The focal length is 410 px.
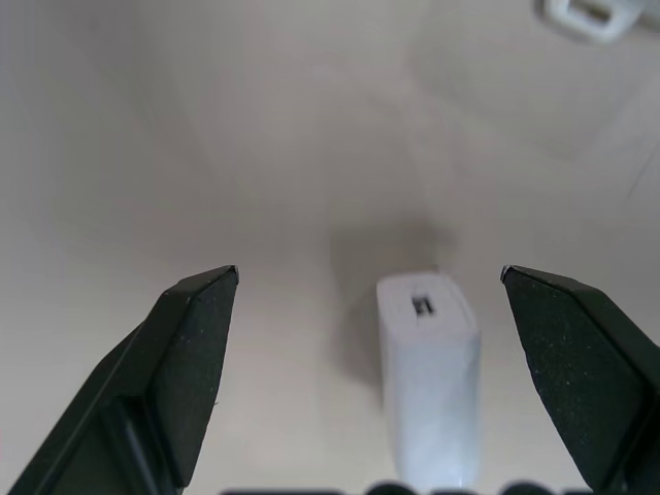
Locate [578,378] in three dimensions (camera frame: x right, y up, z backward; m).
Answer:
(0.045, -0.024, -0.073)

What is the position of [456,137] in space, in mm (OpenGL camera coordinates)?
(33, 29, -105)

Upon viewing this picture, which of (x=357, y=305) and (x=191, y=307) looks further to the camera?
(x=357, y=305)

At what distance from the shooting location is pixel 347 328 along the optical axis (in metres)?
0.13

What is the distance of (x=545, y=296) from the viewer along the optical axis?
3.32 inches

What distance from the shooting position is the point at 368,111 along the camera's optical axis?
0.336ft

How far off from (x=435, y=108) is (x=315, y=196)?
0.04 metres

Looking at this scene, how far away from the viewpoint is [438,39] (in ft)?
0.31

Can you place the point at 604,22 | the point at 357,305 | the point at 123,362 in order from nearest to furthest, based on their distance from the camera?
the point at 123,362 → the point at 604,22 → the point at 357,305

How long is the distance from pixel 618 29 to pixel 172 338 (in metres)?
0.11

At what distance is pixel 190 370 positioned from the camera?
0.232ft

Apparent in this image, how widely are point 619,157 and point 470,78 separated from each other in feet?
0.15

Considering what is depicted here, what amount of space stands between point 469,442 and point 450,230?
5.6cm

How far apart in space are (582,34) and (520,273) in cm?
5.6

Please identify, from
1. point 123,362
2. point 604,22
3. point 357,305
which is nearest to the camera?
point 123,362

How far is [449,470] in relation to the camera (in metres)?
0.10

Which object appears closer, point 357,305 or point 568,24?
point 568,24

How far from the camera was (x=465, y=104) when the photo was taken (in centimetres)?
10.1

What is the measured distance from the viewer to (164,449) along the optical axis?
0.06 metres

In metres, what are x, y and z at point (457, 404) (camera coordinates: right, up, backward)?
(0.030, -0.037, -0.097)

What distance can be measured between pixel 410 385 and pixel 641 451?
0.146 feet

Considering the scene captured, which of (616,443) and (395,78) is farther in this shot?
(395,78)

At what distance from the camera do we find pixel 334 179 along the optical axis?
0.11 metres
